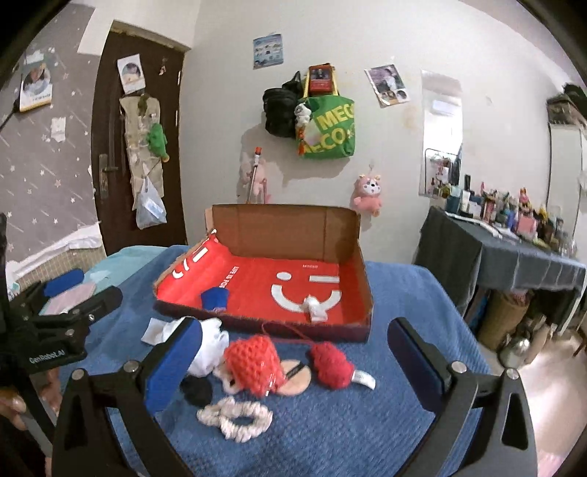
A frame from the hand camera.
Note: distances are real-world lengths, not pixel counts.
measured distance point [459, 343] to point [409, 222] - 121.4 cm
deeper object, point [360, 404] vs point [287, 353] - point [287, 353]
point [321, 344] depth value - 28.6 cm
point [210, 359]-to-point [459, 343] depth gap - 4.4 cm
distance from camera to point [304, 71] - 107.0 cm
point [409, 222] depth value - 133.3 cm
